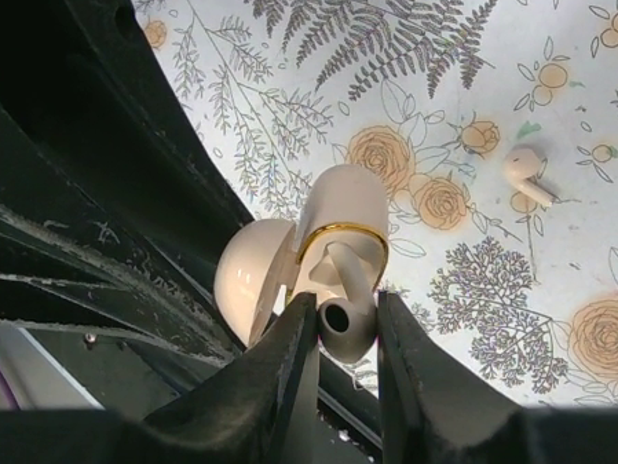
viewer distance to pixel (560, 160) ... 27.6 centimetres
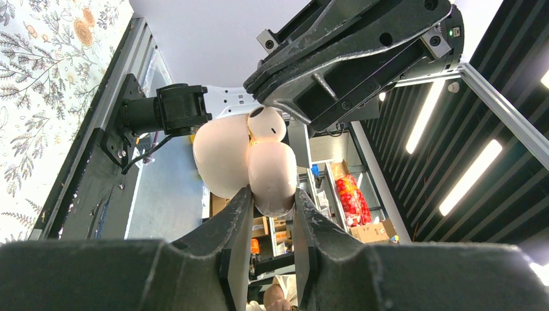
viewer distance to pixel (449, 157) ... 304.8 centimetres
